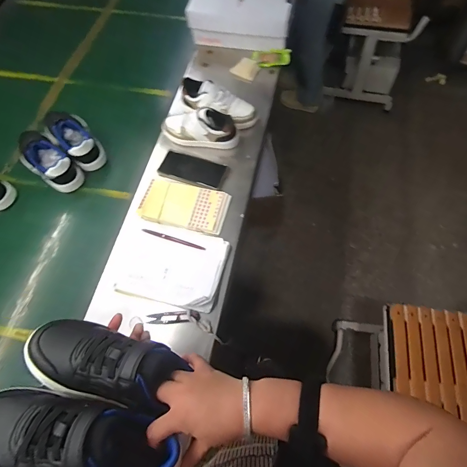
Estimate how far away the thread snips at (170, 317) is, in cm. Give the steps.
Edges: (146, 321), (200, 316)
Real size across the line of sight ≈ 10.7 cm
Size in the image = √((200 - 146)² + (321 - 316)²) = 54 px
Focal length ≈ 320 px
Distance = focal length · real size / size in the image = 320 · 10.7 / 54 = 63.4 cm
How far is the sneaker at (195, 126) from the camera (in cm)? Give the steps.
Edges: (162, 125), (238, 132)
Real size across the line of sight ≈ 18.9 cm
Size in the image = √((238 - 162)² + (132 - 125)²) = 76 px
Distance = focal length · real size / size in the image = 320 · 18.9 / 76 = 79.6 cm
